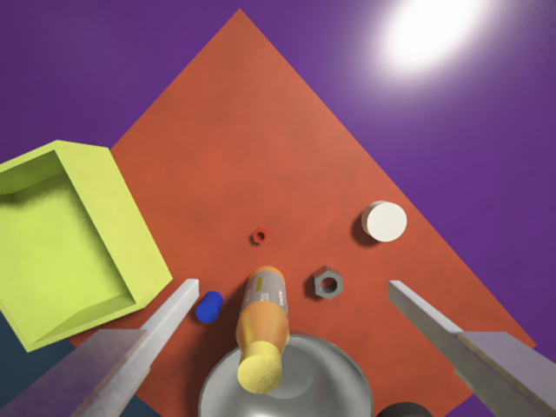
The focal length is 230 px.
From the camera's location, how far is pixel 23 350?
1209 millimetres

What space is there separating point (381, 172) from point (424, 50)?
136 millimetres

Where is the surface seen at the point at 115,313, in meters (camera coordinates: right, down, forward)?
(-0.158, 0.102, 0.225)

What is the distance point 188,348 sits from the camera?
30.0 centimetres

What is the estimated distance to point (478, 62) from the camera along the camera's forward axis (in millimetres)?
254

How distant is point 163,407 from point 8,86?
429mm

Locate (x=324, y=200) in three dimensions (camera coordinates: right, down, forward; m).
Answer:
(0.055, -0.010, 0.273)

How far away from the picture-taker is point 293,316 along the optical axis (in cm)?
29.5

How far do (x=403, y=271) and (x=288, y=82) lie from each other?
261 mm

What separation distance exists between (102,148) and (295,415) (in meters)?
0.402

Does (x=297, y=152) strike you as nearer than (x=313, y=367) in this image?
Yes

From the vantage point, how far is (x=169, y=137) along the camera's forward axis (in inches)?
10.26

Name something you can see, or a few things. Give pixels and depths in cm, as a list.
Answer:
- cap (384,221): 25.9 cm
- bin (67,247): 27.5 cm
- bowl (300,387): 30.6 cm
- nut (260,240): 27.3 cm
- bottle (262,331): 17.7 cm

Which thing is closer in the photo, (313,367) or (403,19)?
(403,19)

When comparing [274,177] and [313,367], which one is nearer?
[274,177]

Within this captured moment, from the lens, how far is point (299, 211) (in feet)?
0.902

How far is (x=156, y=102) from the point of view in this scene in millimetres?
255

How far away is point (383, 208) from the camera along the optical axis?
0.842 ft
